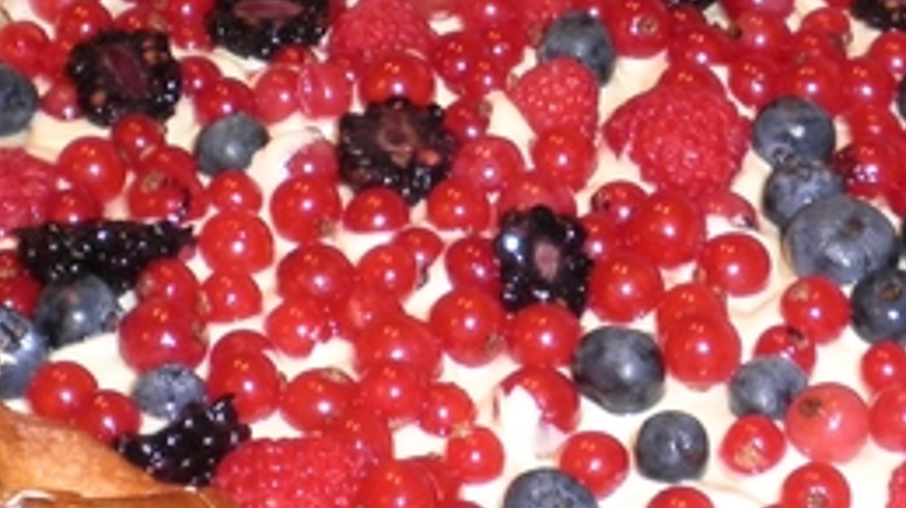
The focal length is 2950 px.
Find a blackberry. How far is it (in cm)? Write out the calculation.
Pixel: (99, 250)
Endpoints: (19, 257), (190, 243)
Span in the image = sqrt((190 - 19)**2 + (257 - 243)**2) = 172 px
Actual span ~ 2.5 cm
Distance = focal length * actual span / span in the image = 2950 * 2.5 / 172 = 42.9 cm
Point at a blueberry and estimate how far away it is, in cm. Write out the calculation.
Pixel: (841, 239)
Endpoints: (785, 239), (897, 239)
Span in the image = 897 - 785 = 112 px
Actual span ~ 1.7 cm
Distance = focal length * actual span / span in the image = 2950 * 1.7 / 112 = 44.8 cm
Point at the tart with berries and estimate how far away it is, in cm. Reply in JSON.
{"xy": [557, 183], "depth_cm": 45.1}
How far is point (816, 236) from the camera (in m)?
0.44
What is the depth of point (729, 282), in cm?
43.8
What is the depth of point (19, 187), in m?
0.44
